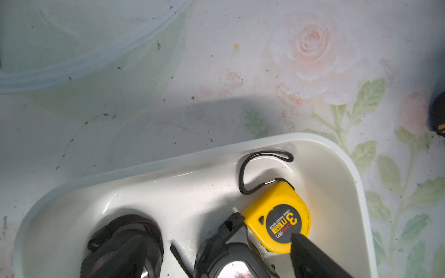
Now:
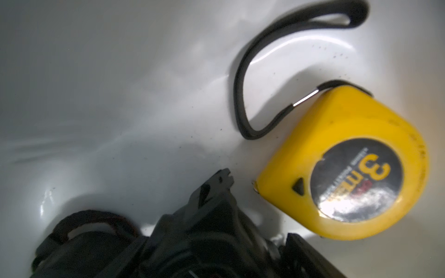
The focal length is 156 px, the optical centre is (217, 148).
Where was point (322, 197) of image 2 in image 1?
[270, 227]
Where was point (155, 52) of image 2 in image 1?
[207, 142]
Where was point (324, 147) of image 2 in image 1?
[273, 204]
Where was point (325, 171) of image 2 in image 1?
[273, 216]
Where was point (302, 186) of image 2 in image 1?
[262, 220]
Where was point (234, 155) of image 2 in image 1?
[232, 200]
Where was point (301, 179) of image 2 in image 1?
[262, 216]
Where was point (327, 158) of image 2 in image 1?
[274, 209]
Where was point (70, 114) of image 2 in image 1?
[152, 156]
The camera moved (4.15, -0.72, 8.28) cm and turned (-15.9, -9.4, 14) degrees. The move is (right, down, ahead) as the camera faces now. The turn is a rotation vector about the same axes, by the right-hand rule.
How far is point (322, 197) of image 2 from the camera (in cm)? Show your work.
Match in image 1: (270, 227)
Lens distortion: small, but non-square pixels can throw off triangulation
Estimated depth: about 6.6 cm
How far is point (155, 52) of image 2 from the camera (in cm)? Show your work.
Match in image 1: (207, 142)
Lens distortion: small, but non-square pixels can throw off triangulation
Estimated depth: about 7.9 cm
